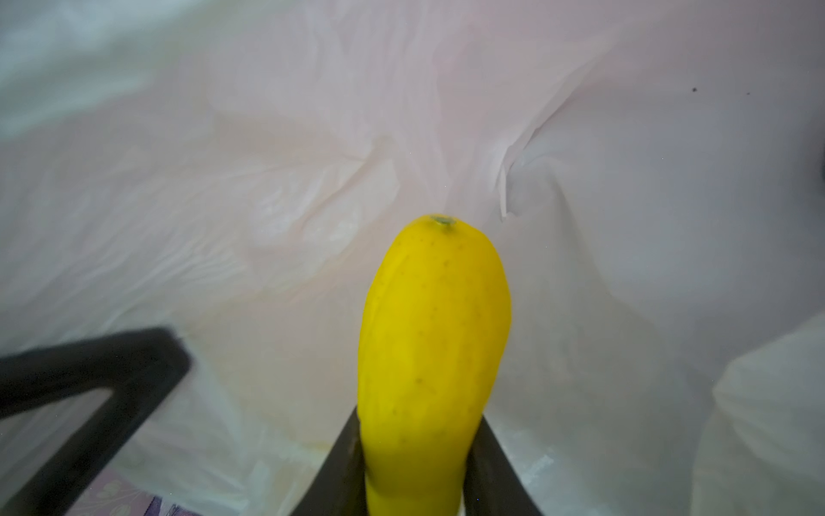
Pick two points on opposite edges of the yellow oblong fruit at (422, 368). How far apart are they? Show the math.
Actual span ≈ 3.6 cm
Opposite edges: (358, 356), (493, 383)
Span in the image = √((493 - 358)² + (383 - 356)²) = 138 px
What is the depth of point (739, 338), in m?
0.121
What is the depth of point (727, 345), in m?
0.123
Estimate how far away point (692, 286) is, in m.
0.137
